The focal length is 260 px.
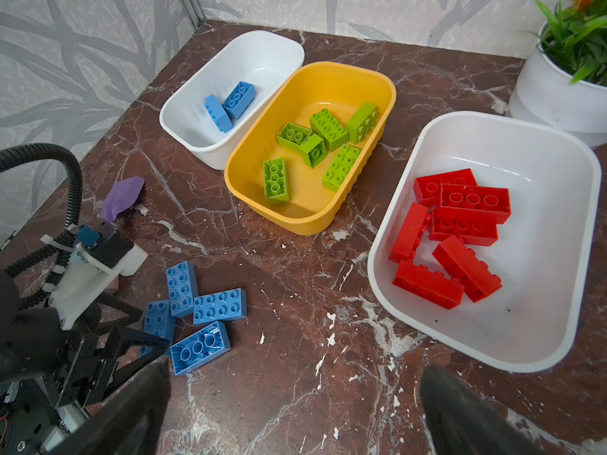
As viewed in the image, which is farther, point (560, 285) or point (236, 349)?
point (236, 349)

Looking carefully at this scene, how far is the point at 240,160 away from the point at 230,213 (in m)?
0.08

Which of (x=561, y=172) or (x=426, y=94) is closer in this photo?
(x=561, y=172)

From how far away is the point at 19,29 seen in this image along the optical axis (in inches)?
17.02

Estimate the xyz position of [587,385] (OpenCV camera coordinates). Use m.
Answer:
(0.259, 0.135, 0.247)

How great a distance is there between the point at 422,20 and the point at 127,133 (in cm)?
59.6

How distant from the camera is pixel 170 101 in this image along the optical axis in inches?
16.79

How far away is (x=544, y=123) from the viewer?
0.948ft

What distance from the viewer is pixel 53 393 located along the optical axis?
217mm

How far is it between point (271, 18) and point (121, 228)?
1.776 feet

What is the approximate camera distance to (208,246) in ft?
1.23

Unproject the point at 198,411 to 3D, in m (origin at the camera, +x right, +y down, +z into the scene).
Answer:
(-0.121, 0.199, 0.287)

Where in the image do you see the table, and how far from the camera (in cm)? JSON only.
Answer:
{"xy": [311, 283], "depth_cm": 32.7}

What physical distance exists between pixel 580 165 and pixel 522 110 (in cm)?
8.0

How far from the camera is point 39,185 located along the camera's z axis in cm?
52.6

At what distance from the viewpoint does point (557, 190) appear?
0.30 meters

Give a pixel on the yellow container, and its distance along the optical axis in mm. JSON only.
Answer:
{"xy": [315, 86], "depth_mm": 419}

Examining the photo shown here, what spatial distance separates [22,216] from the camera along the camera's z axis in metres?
0.52

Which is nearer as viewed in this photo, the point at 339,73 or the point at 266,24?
the point at 339,73
